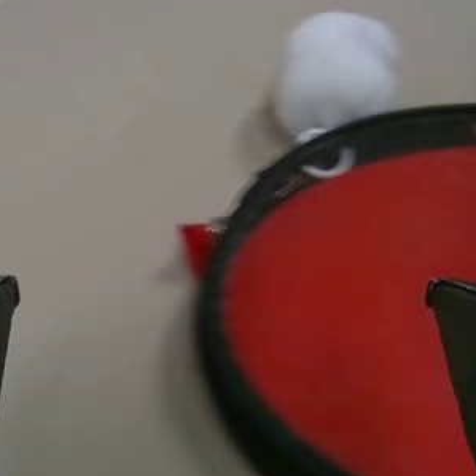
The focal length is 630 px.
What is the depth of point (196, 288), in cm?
22.7
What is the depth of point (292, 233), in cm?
22.1
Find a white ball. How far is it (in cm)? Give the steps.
Location: (338, 78)
Opposite edges: (280, 75), (394, 75)
Size in pixels = 394 - 280 = 114 px
True size ~ 4.6 cm
Depth = focal length * true size / size in pixels = 630 * 4.6 / 114 = 25.4 cm
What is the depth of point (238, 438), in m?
0.173
